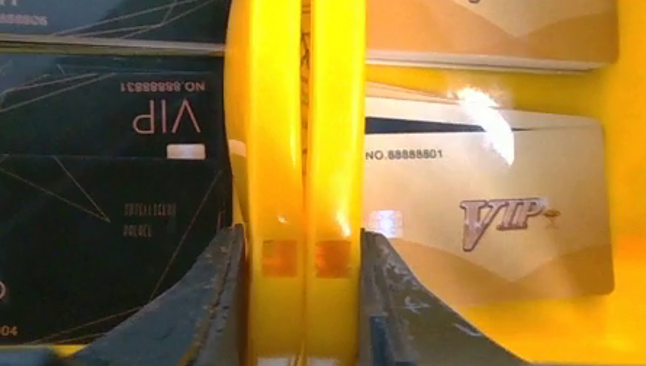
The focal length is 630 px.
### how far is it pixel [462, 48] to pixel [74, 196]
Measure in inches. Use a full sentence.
In the real scene, pixel [462, 48] and pixel [74, 196] are separated by 4.9 in, point to point.

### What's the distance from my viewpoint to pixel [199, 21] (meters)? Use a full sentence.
In camera coordinates, pixel [199, 21] has a depth of 0.184 m.

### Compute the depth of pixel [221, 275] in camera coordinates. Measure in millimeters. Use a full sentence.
The camera is separated from pixel [221, 275] by 109 mm.

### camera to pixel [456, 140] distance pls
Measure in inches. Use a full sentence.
The estimated depth of pixel [456, 140] from the camera is 7.7 in.

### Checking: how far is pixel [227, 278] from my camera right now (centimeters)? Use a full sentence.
The distance from the camera to pixel [227, 278] is 10.8 cm.

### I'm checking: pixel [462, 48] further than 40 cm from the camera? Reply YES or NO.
NO.

